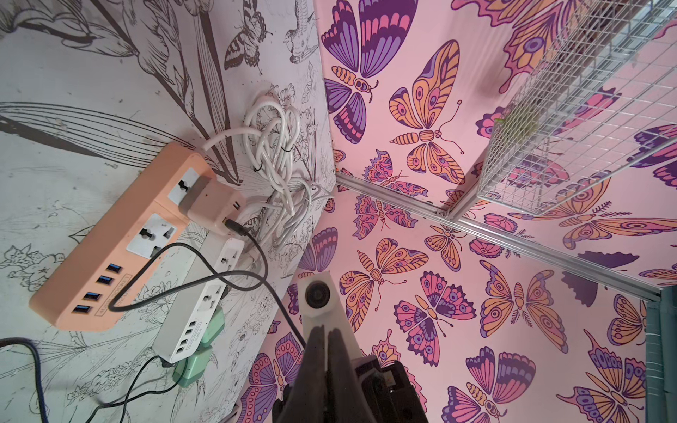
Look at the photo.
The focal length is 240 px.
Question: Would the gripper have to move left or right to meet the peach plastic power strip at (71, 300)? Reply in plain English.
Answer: To grasp the peach plastic power strip at (71, 300), the jaws have to slide left.

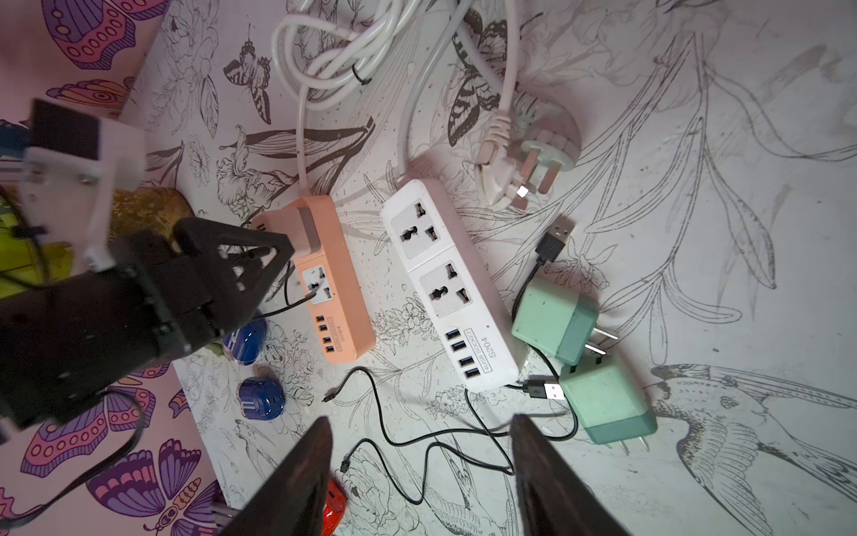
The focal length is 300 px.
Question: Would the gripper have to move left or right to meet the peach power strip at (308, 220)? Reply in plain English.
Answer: To grasp the peach power strip at (308, 220), the jaws have to slide left.

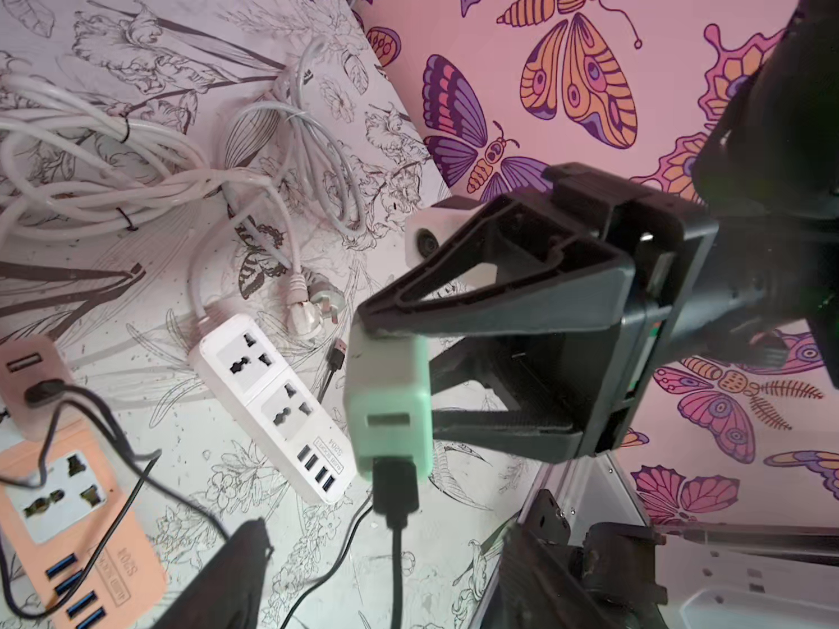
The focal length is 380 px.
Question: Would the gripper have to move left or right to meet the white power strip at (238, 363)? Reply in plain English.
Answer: To grasp the white power strip at (238, 363), the jaws have to slide left.

